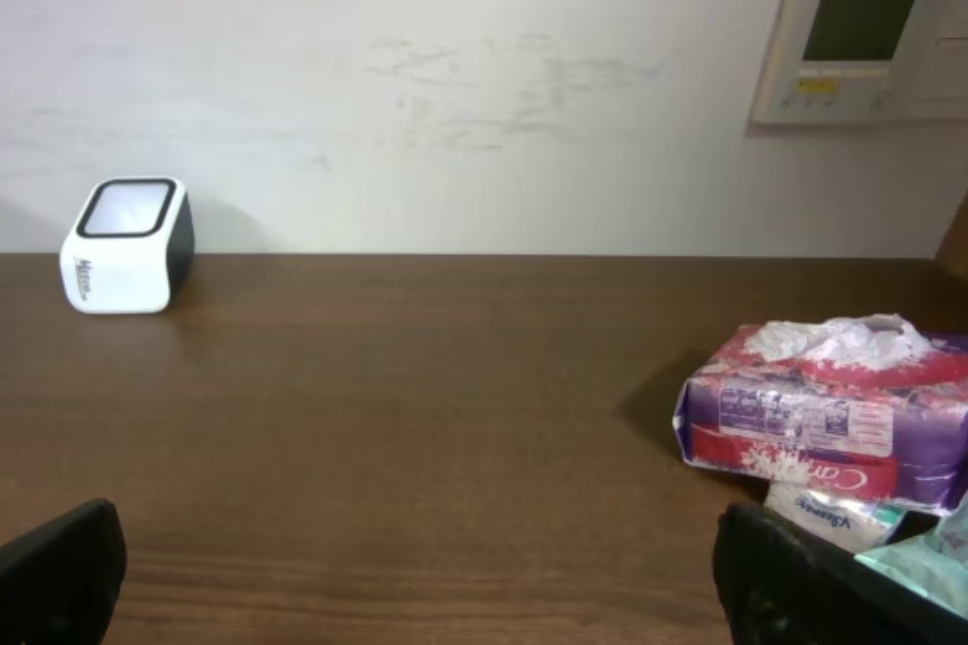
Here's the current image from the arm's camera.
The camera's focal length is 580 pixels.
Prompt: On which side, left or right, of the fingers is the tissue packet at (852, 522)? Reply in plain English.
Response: In this image, the tissue packet at (852, 522) sits on the gripper's right.

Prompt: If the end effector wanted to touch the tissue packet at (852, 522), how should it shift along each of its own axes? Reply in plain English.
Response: Measured from the fingertips in the tool frame, the tissue packet at (852, 522) lies 21.6 cm to the right, 13.6 cm down and 14.6 cm forward.

